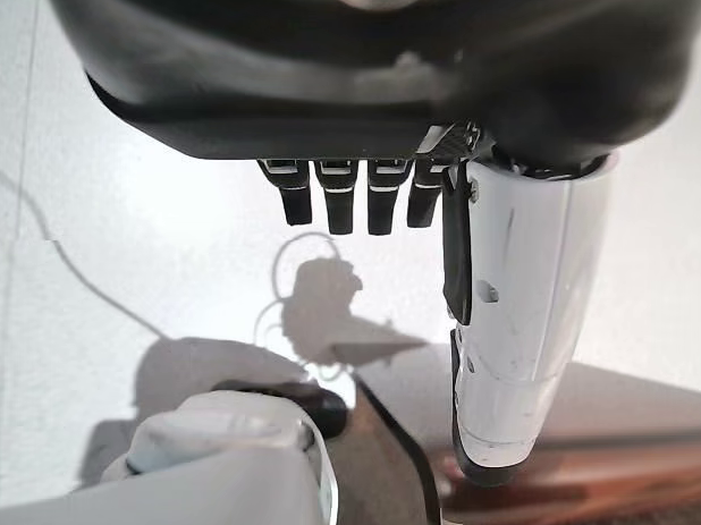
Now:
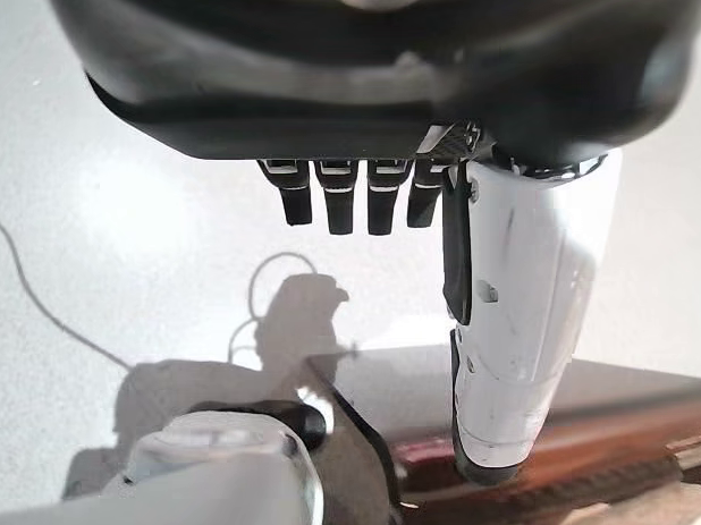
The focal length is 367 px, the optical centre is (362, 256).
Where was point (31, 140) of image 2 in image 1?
[79, 109]
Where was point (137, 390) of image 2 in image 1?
[166, 362]
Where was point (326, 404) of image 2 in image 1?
[349, 391]
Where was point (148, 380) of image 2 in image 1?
[176, 353]
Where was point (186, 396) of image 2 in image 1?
[212, 372]
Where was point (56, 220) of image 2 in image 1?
[98, 189]
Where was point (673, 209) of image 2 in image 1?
out of view
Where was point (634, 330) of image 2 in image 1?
[687, 345]
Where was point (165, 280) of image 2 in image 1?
[198, 255]
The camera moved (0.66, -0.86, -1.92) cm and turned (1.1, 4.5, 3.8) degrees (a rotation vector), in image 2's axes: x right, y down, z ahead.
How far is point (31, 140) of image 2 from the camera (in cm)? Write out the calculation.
Match in image 1: (79, 109)
Lens distortion: small
With the camera's turn undone = (79, 109) rotated by (-1.1, -4.5, -3.8) degrees = (23, 129)
Shift in y = 129 - 140 = -11 px
Pixels from centre = 129 - 256 = -127 px
Depth = (focal length · move down - pixels from centre · move ahead) / shift = (367 · (-0.86) - (-127) · (-1.92)) / (-11) = (-315.62 - 243.84) / (-11) = -559.46 / (-11) = 50.9 cm
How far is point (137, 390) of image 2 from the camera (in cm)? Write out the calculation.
Match in image 1: (166, 362)
Lens distortion: small
With the camera's turn undone = (166, 362) rotated by (-1.1, -4.5, -3.8) degrees = (134, 389)
Shift in x = 134 - 137 = -3 px, too small to triangulate
Depth by eye ≈ 47.5 cm
